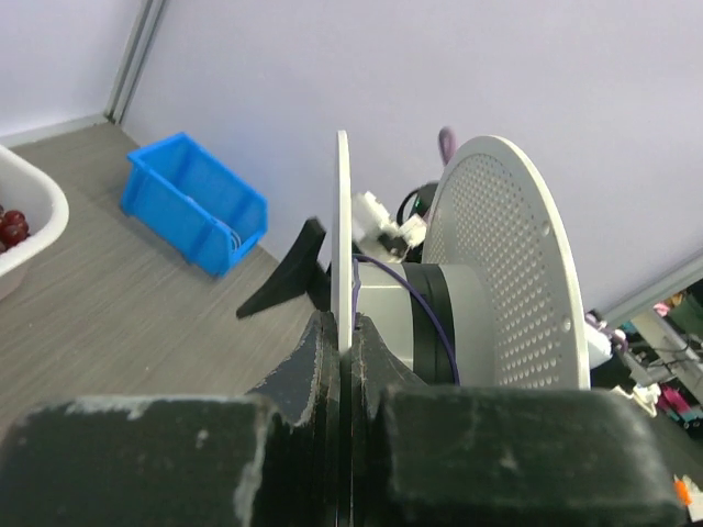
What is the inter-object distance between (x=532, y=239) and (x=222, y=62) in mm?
820

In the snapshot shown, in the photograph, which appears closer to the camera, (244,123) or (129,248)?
(129,248)

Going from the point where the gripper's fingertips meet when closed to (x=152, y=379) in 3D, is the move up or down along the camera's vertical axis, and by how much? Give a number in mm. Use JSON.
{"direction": "down", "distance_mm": 141}

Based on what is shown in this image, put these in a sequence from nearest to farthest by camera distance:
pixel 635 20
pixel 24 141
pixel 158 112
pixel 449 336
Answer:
pixel 449 336, pixel 635 20, pixel 24 141, pixel 158 112

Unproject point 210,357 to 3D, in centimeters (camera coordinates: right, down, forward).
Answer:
(-22.3, 14.4, 67.5)

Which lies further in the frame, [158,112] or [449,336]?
[158,112]

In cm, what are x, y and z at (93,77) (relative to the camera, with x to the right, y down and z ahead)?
(-48.8, -35.5, 80.4)

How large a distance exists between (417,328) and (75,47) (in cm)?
83.4

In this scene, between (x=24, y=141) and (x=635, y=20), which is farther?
(x=24, y=141)

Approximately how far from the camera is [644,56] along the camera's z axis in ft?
2.06

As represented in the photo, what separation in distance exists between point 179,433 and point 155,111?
1004 mm

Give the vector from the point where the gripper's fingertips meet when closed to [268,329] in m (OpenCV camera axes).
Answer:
(-0.149, 0.098, 0.634)

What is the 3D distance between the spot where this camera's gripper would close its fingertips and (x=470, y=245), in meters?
0.07

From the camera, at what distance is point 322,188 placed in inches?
34.15

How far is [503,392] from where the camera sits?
3.5 cm

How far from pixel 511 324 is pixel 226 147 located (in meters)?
0.84

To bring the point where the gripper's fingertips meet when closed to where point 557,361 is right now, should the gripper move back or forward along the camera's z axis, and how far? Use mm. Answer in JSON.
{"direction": "back", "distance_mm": 28}

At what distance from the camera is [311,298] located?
17.72 inches

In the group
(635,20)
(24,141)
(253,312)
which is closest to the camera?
(253,312)

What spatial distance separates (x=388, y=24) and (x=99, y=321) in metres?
0.64

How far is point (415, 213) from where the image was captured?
39.5cm

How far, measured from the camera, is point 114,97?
0.88 metres

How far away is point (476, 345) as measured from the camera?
16.5 cm

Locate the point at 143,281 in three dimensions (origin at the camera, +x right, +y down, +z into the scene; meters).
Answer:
(-0.336, 0.025, 0.689)

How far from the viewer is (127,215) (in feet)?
2.47

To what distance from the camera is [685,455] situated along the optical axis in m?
2.92

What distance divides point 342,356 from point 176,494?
0.08m
